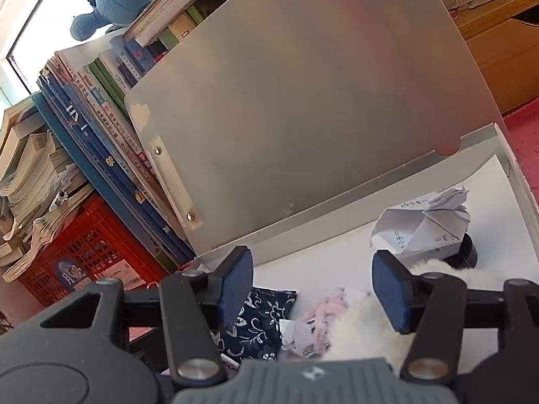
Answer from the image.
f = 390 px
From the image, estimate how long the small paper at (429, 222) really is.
Around 54 millimetres.
